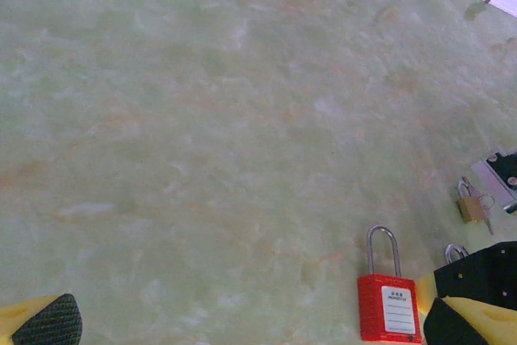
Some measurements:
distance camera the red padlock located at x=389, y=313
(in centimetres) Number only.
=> 24.9
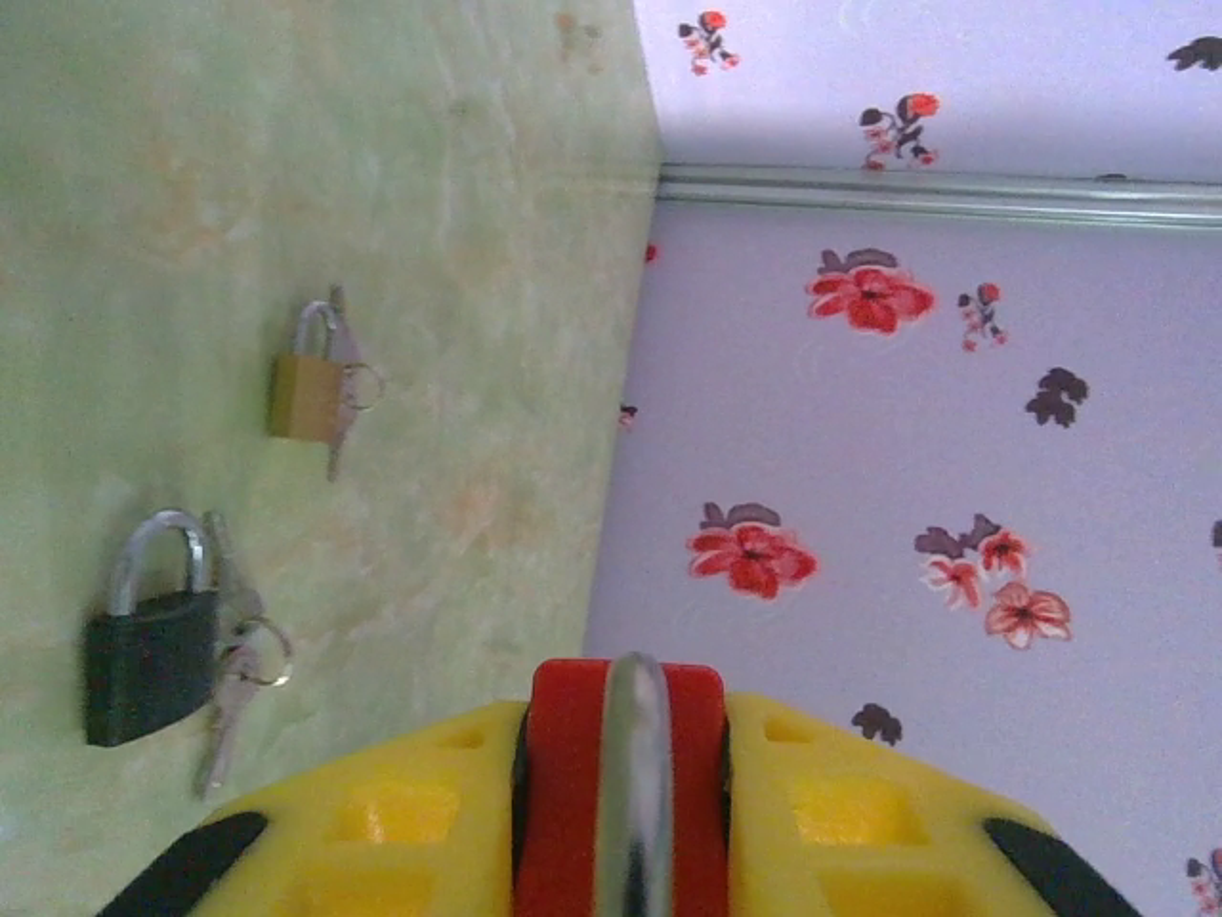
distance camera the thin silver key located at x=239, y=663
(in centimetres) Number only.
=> 21.2
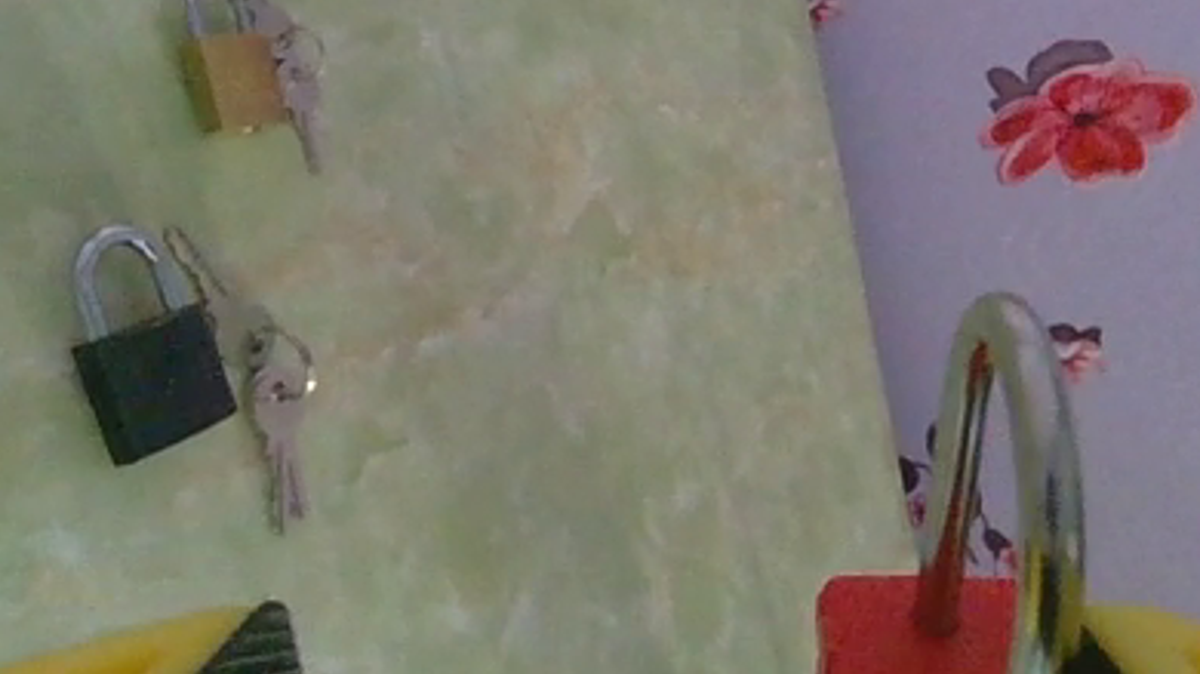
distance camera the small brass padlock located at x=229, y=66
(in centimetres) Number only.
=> 30.9
